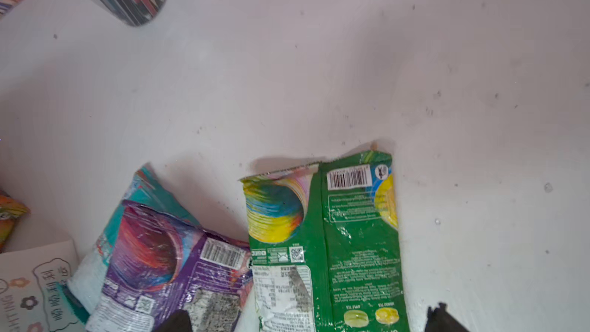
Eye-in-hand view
Going left to right through the image, is the purple pouch at 162,267 the first of the purple pouch at 162,267 and the green pouch at 328,262 you would count?
=> Yes
In a horizontally mirrored copy of this shot, the purple pouch at 162,267 sits on which side of the green pouch at 328,262, left or right?
=> Right
